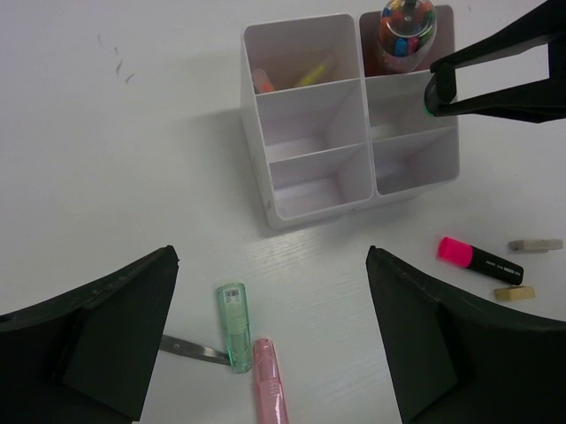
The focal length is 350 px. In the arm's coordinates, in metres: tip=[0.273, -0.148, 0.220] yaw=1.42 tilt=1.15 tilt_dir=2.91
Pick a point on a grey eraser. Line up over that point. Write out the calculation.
Grey eraser: at (514, 246)
Spot straight below the gripper: (242, 285)
Offset right in the image ≈ 0.324 m
Offset up in the image ≈ 0.044 m
Image right, in the arm's axes = (cos(yaw), sin(yaw)) = (cos(1.42), sin(1.42)) = (0.150, 0.989)
Image up, in the arm's axes = (-sin(yaw), cos(yaw)) = (-0.989, 0.150)
Move = offset right × image right + offset up × image up = 0.324 × (0.150, 0.989) + 0.044 × (-0.989, 0.150) = (0.005, 0.327) m
Target = tip + move = (0.273, -0.148) + (0.005, 0.327) = (0.278, 0.179) m
Distance to move = √(0.005² + 0.327²) = 0.327 m
Lined up before moving (within 0.02 m)? 0.327 ≥ 0.02, so no
